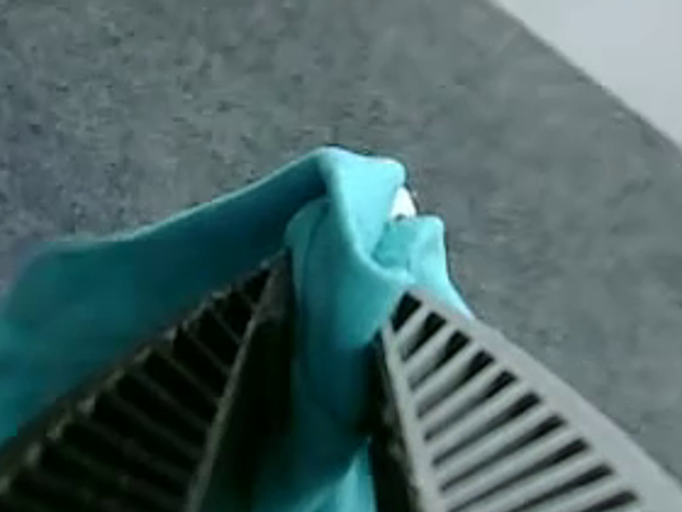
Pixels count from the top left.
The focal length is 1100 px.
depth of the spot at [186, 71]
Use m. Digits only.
0.354
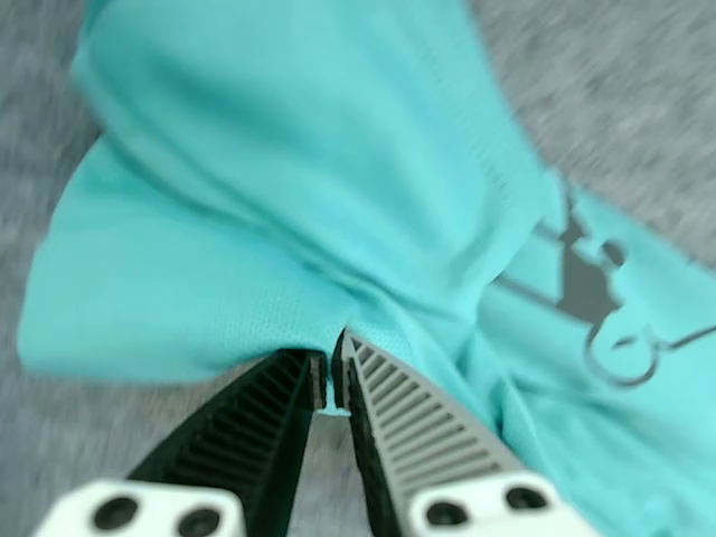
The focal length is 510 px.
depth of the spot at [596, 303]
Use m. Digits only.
0.168
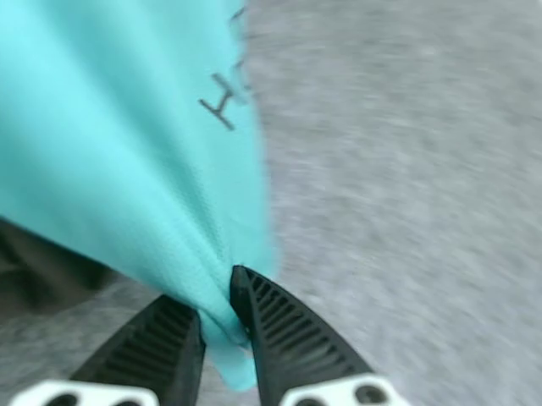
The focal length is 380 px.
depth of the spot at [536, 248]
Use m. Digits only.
0.235
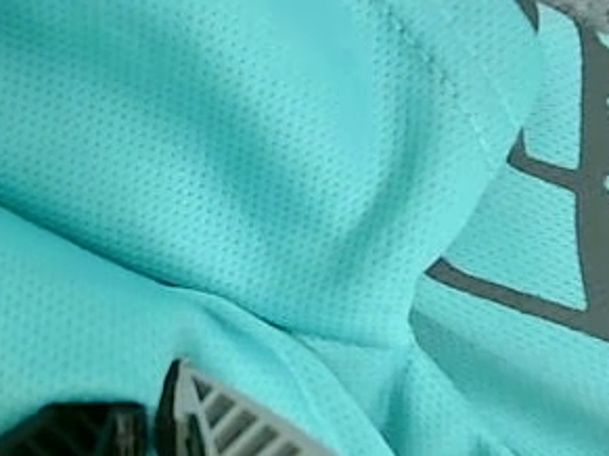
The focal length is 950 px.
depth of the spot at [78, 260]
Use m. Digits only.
0.135
